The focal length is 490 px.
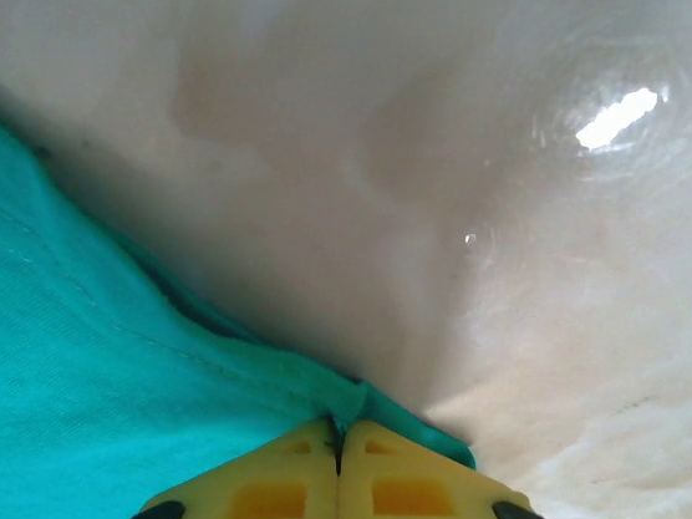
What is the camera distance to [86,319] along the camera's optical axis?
80 millimetres

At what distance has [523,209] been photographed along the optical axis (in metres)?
0.067

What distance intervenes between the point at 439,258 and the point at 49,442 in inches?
3.42

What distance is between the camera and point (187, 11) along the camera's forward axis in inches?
2.13

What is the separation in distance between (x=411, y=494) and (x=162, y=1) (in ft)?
0.236

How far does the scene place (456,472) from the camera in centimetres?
7.1

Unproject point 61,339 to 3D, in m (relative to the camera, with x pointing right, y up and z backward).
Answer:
(-0.049, -0.014, -0.082)

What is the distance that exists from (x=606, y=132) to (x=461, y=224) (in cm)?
2.1

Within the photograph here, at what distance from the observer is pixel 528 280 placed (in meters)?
0.074

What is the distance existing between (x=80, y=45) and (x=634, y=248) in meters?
0.077

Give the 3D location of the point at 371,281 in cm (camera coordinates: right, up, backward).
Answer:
(0.4, -0.3, -7.5)

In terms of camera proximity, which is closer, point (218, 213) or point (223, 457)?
point (218, 213)

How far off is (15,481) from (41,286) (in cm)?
6.2

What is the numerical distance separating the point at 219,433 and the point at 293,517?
31 mm

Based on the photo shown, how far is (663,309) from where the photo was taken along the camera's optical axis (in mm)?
77

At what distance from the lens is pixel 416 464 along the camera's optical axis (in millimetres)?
73

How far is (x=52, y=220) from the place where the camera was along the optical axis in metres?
0.068

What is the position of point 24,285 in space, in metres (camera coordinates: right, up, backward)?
(-0.051, -0.004, -0.076)

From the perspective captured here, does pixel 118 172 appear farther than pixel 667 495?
No

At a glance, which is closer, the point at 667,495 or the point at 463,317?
the point at 463,317

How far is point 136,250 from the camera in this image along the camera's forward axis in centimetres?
7.2
